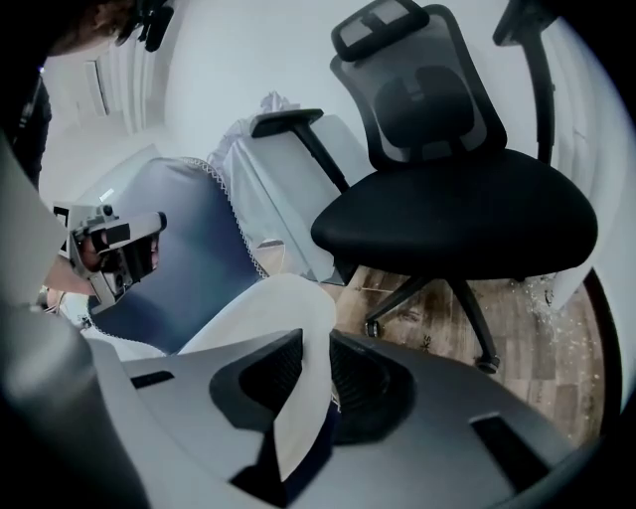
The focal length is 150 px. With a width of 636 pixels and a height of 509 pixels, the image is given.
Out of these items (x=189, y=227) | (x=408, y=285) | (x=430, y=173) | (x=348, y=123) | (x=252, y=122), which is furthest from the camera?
(x=348, y=123)

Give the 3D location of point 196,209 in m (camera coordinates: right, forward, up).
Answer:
(-0.196, 0.197, 0.074)

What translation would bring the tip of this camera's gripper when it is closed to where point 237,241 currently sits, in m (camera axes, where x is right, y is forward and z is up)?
(-0.142, 0.149, 0.079)

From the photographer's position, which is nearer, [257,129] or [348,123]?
[257,129]

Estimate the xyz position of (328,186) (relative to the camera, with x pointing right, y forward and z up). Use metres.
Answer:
(0.038, 0.496, 0.242)

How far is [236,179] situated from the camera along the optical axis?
0.354 metres

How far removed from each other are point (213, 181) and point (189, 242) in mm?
103

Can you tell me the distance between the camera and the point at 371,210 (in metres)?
0.277

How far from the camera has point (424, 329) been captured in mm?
408

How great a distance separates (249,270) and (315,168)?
0.372 meters

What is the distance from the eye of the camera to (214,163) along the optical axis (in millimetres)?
351

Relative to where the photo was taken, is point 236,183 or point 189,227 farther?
point 236,183

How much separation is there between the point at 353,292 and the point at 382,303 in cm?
24.0

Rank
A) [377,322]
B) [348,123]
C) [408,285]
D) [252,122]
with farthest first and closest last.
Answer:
[348,123] → [377,322] → [408,285] → [252,122]

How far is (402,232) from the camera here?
19.8 centimetres

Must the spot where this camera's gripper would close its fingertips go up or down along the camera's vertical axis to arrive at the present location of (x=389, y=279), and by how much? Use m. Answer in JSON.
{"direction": "down", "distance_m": 0.060}

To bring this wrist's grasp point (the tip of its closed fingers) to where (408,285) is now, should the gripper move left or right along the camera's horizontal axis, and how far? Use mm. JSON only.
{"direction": "right", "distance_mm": 297}

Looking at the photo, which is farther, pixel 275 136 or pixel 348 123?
pixel 348 123

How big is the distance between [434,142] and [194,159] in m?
0.644

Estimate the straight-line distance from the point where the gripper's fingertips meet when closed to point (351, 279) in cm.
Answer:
68.0

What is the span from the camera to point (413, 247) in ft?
0.588

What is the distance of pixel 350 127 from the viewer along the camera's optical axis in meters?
0.580

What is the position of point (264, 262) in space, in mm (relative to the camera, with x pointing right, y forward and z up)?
(-529, 1452, -77)

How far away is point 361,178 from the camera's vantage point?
0.666m

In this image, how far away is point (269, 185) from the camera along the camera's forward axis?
1.056 feet

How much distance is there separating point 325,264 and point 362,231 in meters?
0.159

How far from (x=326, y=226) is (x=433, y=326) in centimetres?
48.5
